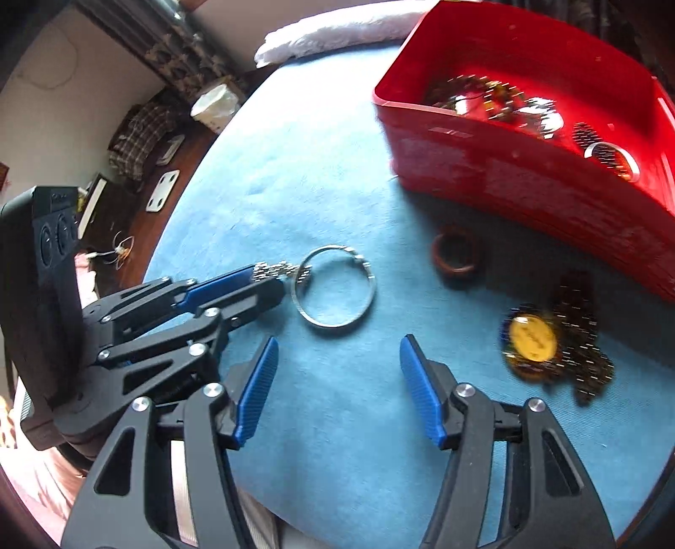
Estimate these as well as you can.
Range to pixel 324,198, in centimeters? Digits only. 17.6
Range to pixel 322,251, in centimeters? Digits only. 16.1
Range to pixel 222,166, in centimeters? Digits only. 24.3
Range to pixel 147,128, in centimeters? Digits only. 134.1
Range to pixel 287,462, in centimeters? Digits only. 13.1
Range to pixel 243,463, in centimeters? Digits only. 14.0
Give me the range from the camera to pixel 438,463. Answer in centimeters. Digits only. 10.3
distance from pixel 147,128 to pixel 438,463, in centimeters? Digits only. 232.9
